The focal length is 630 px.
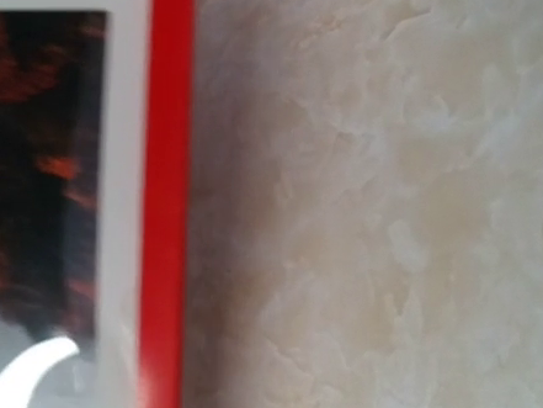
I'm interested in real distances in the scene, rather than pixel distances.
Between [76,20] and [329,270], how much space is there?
17.5 cm

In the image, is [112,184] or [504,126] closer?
[504,126]

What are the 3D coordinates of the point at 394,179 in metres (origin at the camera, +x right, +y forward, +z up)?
(0.056, 0.286, 0.011)

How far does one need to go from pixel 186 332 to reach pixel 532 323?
20.6 cm

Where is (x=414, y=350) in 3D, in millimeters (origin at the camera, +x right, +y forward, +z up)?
(63, 272, -65)

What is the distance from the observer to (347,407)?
0.292 meters

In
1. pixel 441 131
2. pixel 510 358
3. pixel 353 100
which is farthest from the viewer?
pixel 353 100

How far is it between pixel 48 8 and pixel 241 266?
0.562ft

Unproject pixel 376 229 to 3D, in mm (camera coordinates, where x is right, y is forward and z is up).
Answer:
(49, 290, -12)

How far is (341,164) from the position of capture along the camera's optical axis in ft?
1.004

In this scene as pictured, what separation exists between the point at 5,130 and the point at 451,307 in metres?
0.226

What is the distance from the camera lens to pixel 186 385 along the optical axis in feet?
1.210

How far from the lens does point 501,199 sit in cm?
25.1

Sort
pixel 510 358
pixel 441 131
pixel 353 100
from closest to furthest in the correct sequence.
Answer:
pixel 510 358
pixel 441 131
pixel 353 100

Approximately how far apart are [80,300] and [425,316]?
16.4 centimetres

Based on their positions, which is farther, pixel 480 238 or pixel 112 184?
pixel 112 184

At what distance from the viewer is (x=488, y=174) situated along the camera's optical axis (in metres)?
0.255

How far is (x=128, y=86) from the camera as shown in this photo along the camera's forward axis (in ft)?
0.953

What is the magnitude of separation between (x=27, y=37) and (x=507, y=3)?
227 mm

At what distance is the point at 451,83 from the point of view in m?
0.269

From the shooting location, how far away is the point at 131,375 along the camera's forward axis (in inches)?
11.78

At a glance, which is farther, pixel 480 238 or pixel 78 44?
pixel 78 44

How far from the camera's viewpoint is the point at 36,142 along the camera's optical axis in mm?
294
